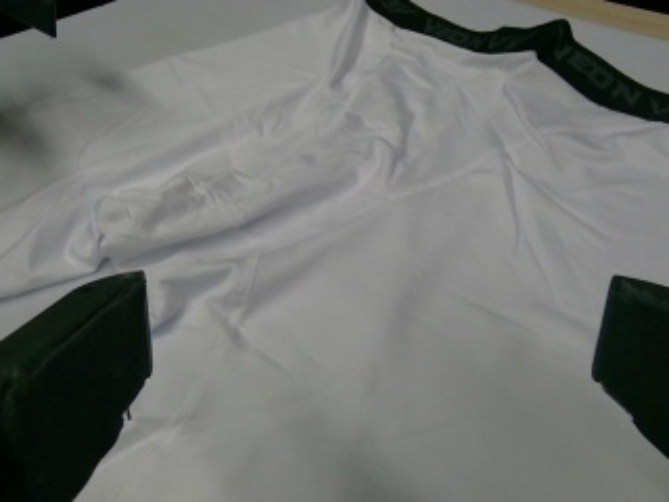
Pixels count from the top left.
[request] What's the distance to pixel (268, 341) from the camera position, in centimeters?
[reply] In this image, the depth of pixel (268, 341) is roughly 19.0cm.
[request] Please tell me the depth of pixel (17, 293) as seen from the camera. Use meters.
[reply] Pixel (17, 293) sits 0.219m from the camera.
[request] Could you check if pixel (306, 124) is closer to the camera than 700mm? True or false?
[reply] true
